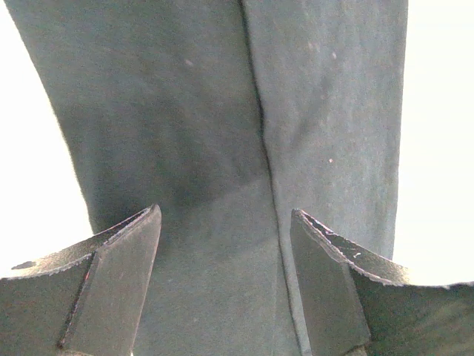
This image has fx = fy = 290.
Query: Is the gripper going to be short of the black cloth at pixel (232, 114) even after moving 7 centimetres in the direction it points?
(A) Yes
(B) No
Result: (B) No
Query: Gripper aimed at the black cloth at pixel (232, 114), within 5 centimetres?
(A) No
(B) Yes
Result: (B) Yes
